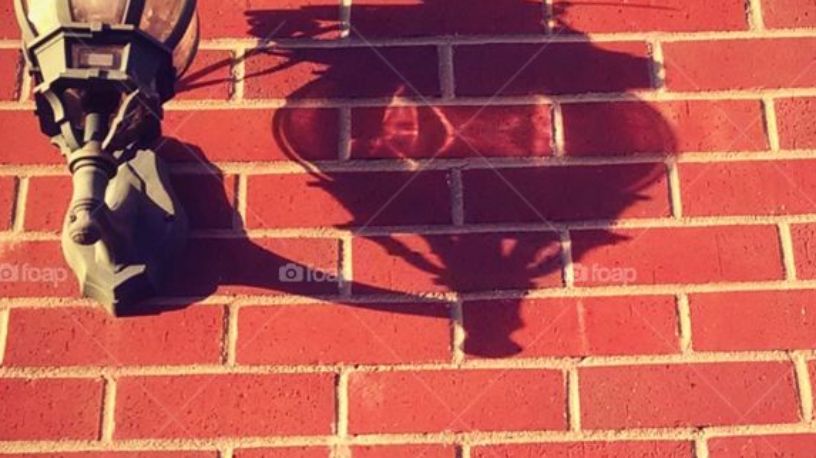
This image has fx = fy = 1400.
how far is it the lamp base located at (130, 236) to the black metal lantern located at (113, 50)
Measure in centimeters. 17.5 cm
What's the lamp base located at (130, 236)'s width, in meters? 0.103 m
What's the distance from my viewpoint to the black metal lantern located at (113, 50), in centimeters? 119.4 cm
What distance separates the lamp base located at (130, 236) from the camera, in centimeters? 126.8 cm
